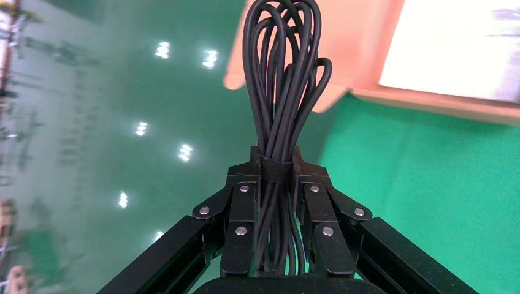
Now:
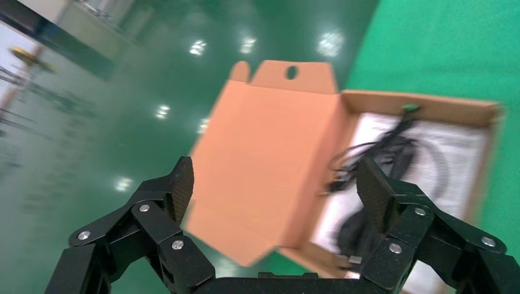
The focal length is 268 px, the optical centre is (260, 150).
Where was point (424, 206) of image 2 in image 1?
on the gripper
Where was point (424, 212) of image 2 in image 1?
on the gripper
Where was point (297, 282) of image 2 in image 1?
on the gripper
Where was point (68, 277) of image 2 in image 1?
on the gripper
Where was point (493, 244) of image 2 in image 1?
on the gripper
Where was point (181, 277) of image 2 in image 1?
on the gripper
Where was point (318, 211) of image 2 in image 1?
[388, 35]
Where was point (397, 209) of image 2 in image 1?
on the gripper
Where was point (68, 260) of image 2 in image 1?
on the gripper
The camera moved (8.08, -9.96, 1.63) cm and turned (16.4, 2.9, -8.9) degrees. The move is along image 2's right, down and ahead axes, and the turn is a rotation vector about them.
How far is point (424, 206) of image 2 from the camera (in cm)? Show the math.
Same point in image 1: it moves with the camera, so can't triangulate
Estimated depth ≈ 10.9 cm
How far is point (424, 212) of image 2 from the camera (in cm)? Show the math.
Same point in image 1: it moves with the camera, so can't triangulate
Estimated depth ≈ 10.3 cm
